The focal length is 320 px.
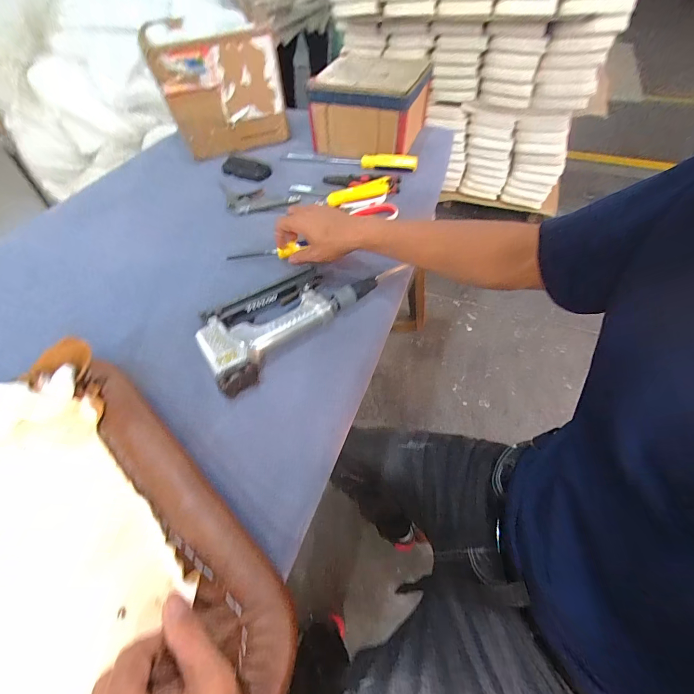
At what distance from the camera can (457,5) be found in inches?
32.74

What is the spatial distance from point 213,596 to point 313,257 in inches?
15.36

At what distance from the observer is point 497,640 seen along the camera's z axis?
0.395 meters

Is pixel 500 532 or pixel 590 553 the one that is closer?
pixel 590 553

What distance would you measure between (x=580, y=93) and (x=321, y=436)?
5.138 feet

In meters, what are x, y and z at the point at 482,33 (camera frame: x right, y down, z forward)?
(0.435, -1.008, 1.017)

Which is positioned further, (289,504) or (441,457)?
(441,457)

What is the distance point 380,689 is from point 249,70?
1.060 m

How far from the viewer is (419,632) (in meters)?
0.430

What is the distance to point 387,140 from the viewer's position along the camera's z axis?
0.699 m

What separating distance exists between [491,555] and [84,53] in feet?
5.589

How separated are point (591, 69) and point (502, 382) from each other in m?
1.110

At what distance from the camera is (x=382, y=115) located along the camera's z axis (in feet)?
1.990

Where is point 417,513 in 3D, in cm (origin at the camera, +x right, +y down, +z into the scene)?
(11.5, 27.3, 51.8)

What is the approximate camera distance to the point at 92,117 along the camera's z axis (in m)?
1.133

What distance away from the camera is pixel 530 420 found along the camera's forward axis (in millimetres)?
1096

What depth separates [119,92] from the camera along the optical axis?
3.442ft

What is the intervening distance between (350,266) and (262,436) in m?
0.289

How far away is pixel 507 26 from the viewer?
88.3cm

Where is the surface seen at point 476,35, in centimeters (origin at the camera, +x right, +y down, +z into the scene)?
(41.1, -98.9, 100.6)

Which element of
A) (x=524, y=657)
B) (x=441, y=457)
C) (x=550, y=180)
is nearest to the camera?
(x=524, y=657)

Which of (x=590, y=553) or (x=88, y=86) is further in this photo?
(x=88, y=86)

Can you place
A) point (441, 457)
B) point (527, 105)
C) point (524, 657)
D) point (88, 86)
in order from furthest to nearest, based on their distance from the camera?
point (527, 105) > point (88, 86) > point (441, 457) > point (524, 657)
